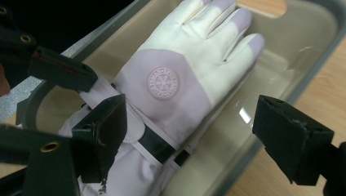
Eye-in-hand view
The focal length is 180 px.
[request] Could you check which is nearer to the camera, point 176,40 or point 244,9? Answer in a sentence.
[reply] Weighing point 176,40 against point 244,9 for camera distance, the nearer is point 176,40.
[request] Can you tell if point 126,176 is closer to the camera than the glove seen at 179,61?
[reply] Yes
[request] Is distance camera to point 187,122 smaller than 30 cm?
[reply] Yes
